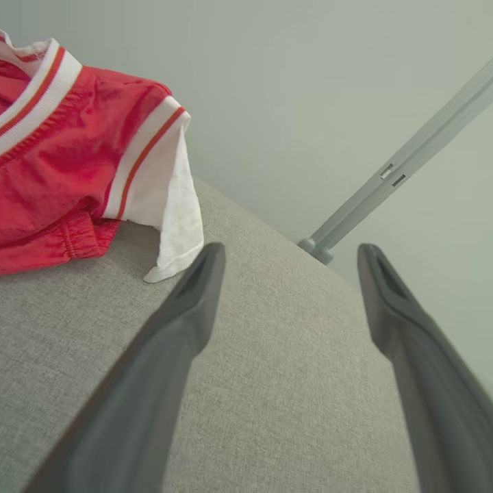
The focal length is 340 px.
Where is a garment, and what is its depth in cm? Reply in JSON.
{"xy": [14, 148], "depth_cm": 16.7}
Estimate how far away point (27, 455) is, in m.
0.142
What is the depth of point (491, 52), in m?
0.549
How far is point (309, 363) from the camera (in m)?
0.295
